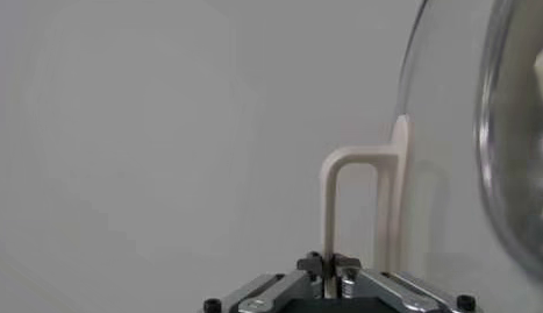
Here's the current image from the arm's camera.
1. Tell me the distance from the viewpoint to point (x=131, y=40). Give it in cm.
56.7cm
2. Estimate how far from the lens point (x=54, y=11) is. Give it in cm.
57.9cm
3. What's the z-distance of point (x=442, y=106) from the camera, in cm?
48.7cm
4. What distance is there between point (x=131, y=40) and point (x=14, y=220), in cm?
33.7cm
